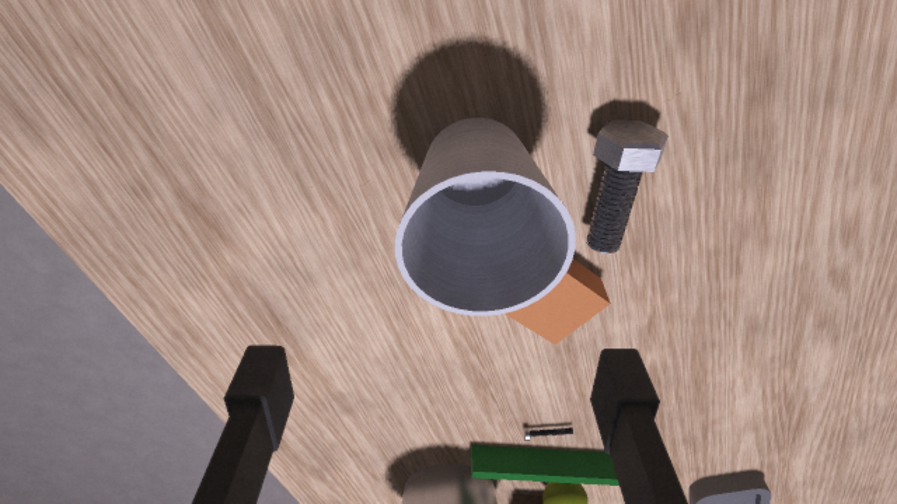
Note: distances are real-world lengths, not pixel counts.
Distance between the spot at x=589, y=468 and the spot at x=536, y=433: 6.2 cm
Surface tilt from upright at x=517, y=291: 9 degrees
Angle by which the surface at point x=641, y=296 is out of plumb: 90 degrees
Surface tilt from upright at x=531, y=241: 9 degrees
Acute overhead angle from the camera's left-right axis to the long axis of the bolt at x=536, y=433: 6 degrees
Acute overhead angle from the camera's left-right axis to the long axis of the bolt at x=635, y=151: 87 degrees
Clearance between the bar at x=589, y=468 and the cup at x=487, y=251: 23.5 cm
